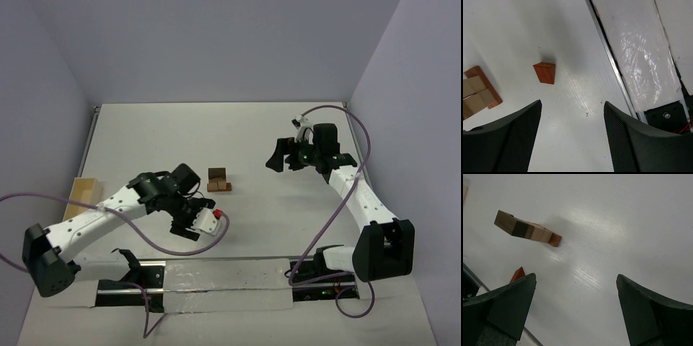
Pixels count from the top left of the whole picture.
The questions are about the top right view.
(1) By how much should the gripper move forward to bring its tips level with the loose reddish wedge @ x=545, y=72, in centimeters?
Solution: 9.7
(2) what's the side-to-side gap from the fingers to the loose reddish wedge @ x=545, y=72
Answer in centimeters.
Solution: left: 5.3
